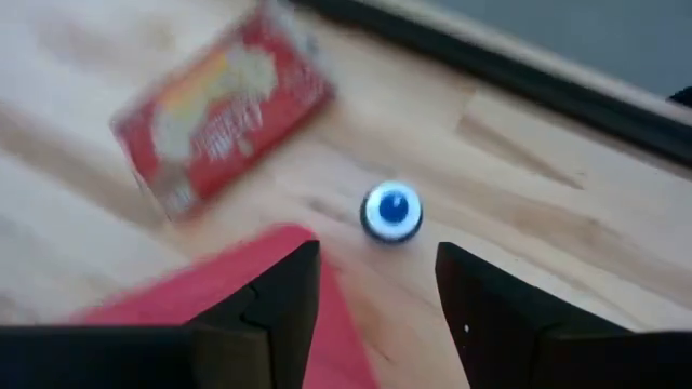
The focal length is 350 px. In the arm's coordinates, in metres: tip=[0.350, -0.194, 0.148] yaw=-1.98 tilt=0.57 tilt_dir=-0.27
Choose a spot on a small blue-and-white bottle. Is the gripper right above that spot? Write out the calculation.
Small blue-and-white bottle: at (391, 211)
Going straight down, the gripper lands at: (379, 263)
Gap right in the picture ≈ 0.007 m
Gap up in the picture ≈ 0.024 m
Picture right, in the arm's axes = (cos(yaw), sin(yaw)) = (cos(-1.98), sin(-1.98)) = (-0.398, -0.917)
Picture up, in the arm's axes = (-sin(yaw), cos(yaw)) = (0.917, -0.398)
Move = gap right * picture right + gap up * picture up = 0.007 * (-0.398, -0.917) + 0.024 * (0.917, -0.398) = (0.019, -0.016) m
Goal = tip + move = (0.350, -0.194) + (0.019, -0.016) = (0.369, -0.210) m
Distance to move = sqrt(0.019^2 + (-0.016)^2) = 0.025 m
Lined up (within 0.02 m)? 0.025 >= 0.02, so no
